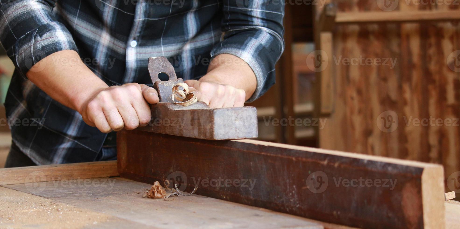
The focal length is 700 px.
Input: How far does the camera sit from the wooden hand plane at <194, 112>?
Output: 98.5cm.
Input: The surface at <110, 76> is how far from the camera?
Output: 134.4cm.
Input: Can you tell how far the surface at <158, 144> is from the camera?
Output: 110.9cm.
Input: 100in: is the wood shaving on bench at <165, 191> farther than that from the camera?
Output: No.
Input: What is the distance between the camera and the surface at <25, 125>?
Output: 139.7cm.
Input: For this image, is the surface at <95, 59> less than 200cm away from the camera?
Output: Yes.
